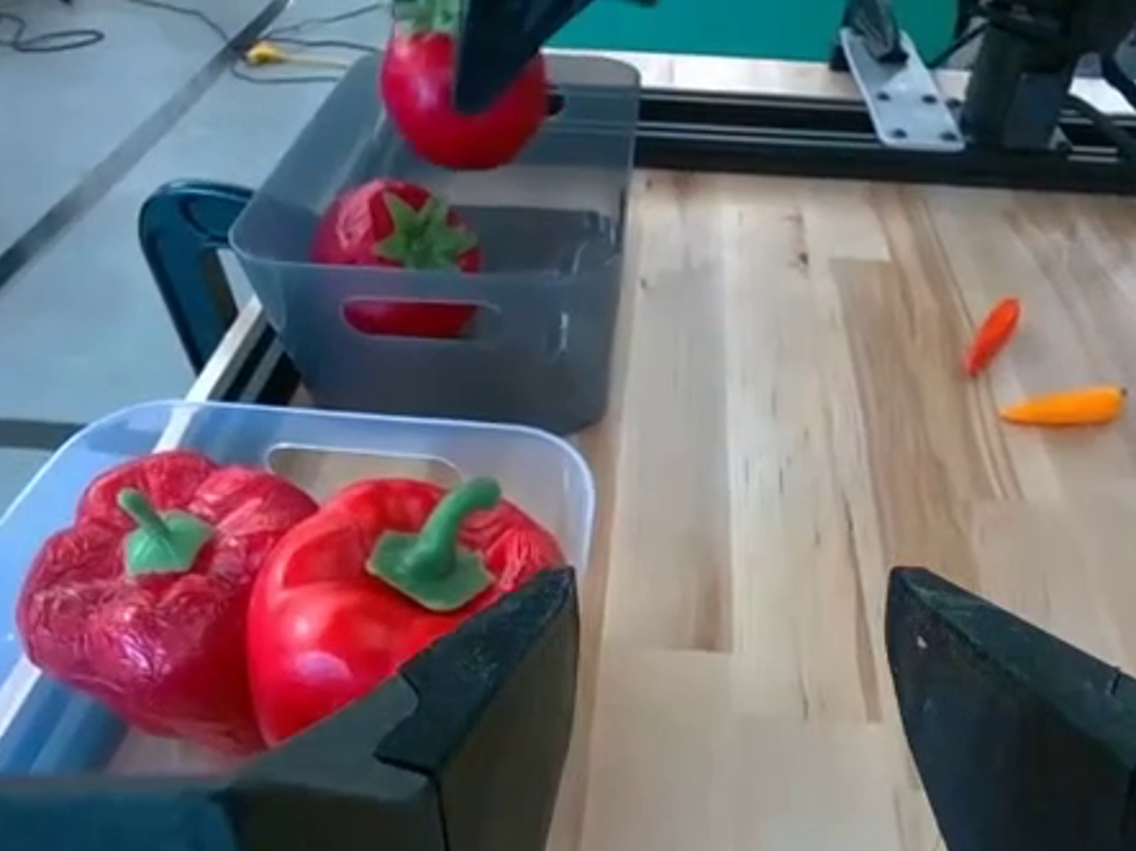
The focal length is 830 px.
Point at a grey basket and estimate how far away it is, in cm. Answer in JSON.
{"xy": [521, 372], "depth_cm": 31.6}
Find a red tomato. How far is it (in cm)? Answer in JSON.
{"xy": [465, 142], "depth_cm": 35.7}
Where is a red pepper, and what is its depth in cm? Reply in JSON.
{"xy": [134, 598], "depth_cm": 19.0}
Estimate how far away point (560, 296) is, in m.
0.292
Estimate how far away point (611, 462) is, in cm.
33.1
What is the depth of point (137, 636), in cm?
18.6
